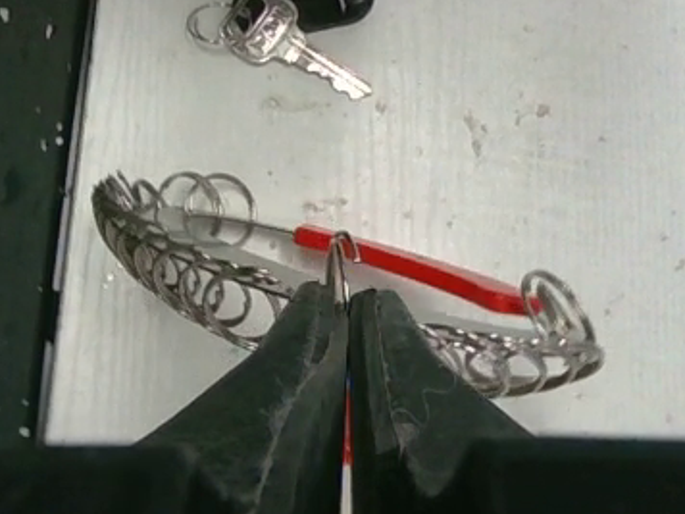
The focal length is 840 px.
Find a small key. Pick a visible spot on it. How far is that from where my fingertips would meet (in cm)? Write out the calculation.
Where the fingertips would meet: at (346, 309), depth ~ 14.9 cm
Small key: at (264, 39), depth ~ 27.7 cm
Ahead = object depth - fingertip depth = 27.7 - 14.9 = 12.8 cm
Right of the fingertips ~ -3.0 cm
Down from the fingertips ~ -7.4 cm
Total distance = sqrt(ahead**2 + right**2 + down**2) = sqrt(12.8**2 + (-3.0)**2 + (-7.4)**2) = 15.1 cm
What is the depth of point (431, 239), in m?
0.272
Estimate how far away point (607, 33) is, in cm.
30.2
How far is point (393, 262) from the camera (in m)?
0.264
